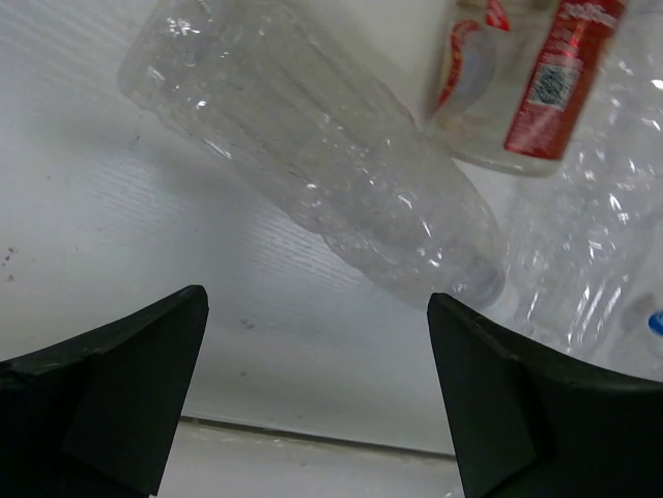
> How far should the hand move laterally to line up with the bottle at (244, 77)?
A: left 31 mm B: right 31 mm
A
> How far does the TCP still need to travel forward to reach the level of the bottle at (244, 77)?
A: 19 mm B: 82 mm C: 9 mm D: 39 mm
B
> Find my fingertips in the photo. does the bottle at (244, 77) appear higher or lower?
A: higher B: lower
A
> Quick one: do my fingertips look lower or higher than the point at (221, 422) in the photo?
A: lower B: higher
B
